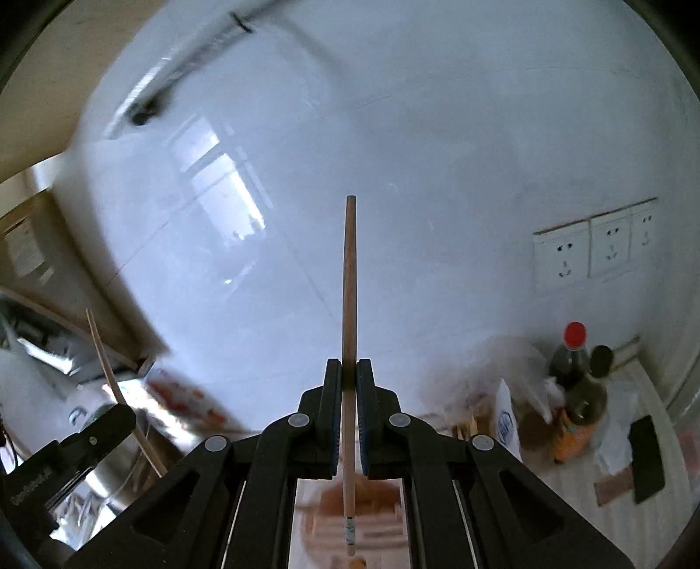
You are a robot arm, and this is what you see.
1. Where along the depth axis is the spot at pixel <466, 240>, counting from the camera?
Approximately 27.0 cm.
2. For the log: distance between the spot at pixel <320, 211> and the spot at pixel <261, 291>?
Approximately 13.7 cm.
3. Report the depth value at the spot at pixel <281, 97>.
Approximately 20.4 cm.
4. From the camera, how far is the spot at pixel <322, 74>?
Approximately 18.8 cm.
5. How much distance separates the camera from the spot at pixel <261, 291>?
Approximately 34.2 cm.
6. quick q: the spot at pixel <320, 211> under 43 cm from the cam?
Yes.
